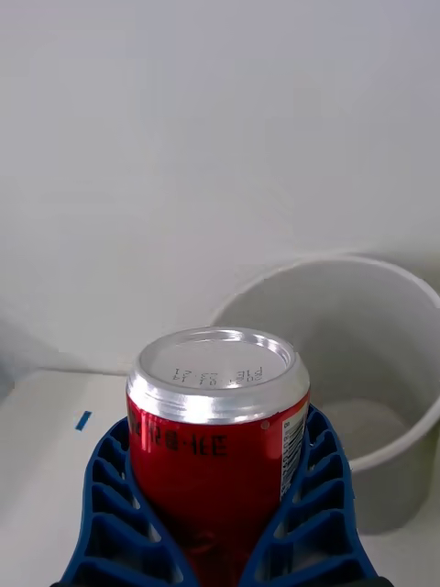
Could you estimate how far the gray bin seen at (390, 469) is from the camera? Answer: The camera is 222 mm from the gray bin seen at (390, 469).
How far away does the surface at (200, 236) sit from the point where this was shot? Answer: I'd estimate 379 mm.
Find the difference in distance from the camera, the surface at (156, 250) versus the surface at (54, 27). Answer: About 130 mm.
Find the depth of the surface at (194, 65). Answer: The camera is 266 mm from the surface at (194, 65).
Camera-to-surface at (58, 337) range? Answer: 609 mm.
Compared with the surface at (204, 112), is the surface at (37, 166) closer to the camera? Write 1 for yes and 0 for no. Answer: 0
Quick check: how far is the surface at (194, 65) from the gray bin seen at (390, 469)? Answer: It's about 309 mm.
